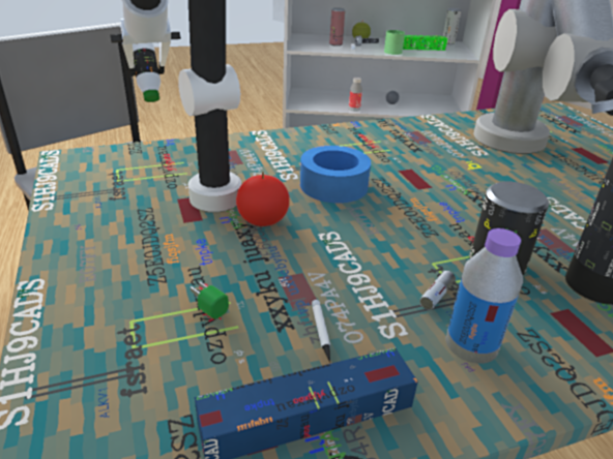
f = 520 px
**How much extra distance from the camera does the spot at column 124, row 124 have compared with the box at column 302, row 404?
A) 129 cm B) 29 cm C) 270 cm D) 61 cm**
A) 129 cm

**Using depth, how far is the spot at column 482, row 17 from the battery at column 437, row 289?
A) 165 cm B) 320 cm C) 86 cm D) 44 cm**
A) 165 cm

**How far off is the bottle at column 147, row 71 from whoever took this picture?
A) 24 cm B) 97 cm C) 12 cm D) 48 cm**
B) 97 cm

**Camera-to-battery at column 437, row 289 range?
A) 7 cm B) 62 cm C) 30 cm D) 14 cm**
B) 62 cm

**Give me the depth of the can at column 512, row 215.
A) 9 cm B) 62 cm C) 33 cm D) 17 cm**
B) 62 cm

**If I'm looking through this camera, how far away is the spot at column 35, row 407?
A) 69 cm B) 48 cm**
B) 48 cm

**Does the spot at column 600, row 0 or the spot at column 491, row 208 sit farther from the camera?
A) the spot at column 491, row 208 B) the spot at column 600, row 0**
B) the spot at column 600, row 0

**Check which of the spot at column 279, row 200 and the spot at column 482, row 17 is farther from the camera.
A) the spot at column 482, row 17 B) the spot at column 279, row 200**
A) the spot at column 482, row 17

